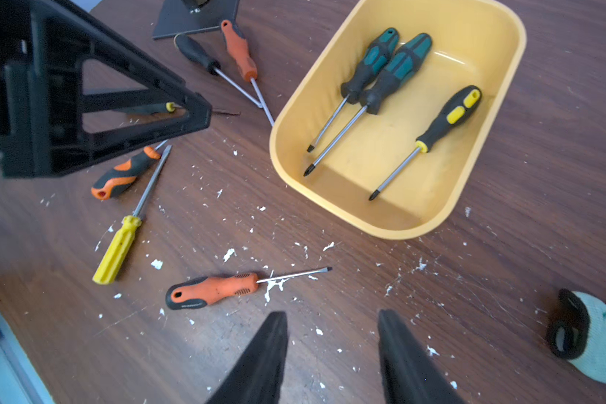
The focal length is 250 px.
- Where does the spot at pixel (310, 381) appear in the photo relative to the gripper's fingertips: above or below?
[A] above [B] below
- [B]
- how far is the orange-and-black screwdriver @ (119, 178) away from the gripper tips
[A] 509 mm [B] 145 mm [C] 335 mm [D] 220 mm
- [C]
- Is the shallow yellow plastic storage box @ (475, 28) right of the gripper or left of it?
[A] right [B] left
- [A]
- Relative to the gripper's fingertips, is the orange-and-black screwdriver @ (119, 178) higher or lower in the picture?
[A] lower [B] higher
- [B]
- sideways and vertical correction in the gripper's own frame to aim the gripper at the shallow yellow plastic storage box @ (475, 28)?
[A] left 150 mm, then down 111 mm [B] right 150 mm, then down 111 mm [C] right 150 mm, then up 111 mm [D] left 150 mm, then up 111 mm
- [C]
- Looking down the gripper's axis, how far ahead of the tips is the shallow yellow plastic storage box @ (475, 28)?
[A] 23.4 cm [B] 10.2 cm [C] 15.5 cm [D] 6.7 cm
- [A]
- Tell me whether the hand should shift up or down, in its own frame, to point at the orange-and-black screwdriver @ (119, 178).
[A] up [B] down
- [B]
